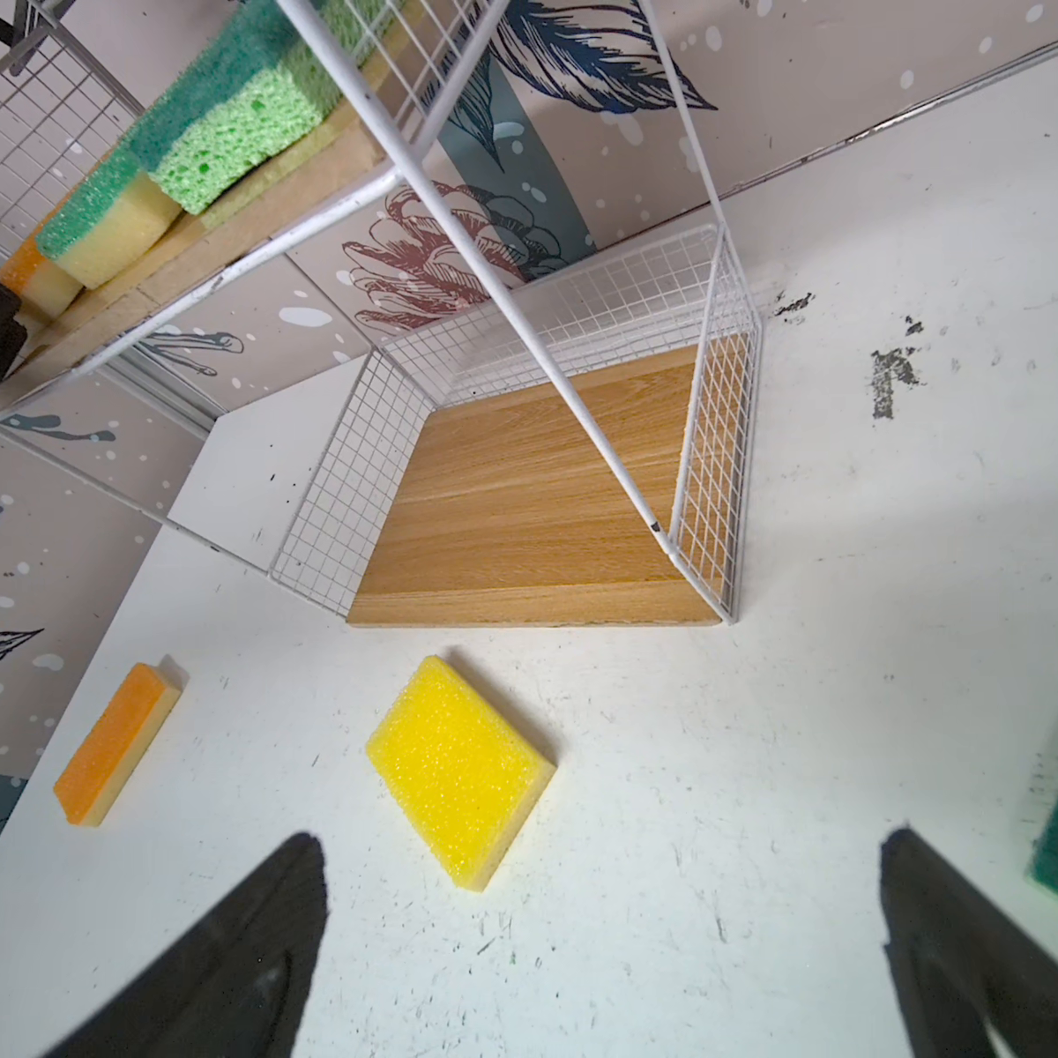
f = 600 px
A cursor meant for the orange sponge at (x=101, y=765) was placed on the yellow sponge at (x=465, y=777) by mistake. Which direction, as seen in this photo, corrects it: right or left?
Left.

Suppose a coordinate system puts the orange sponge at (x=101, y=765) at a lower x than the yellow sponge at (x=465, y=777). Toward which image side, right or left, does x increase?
Right.

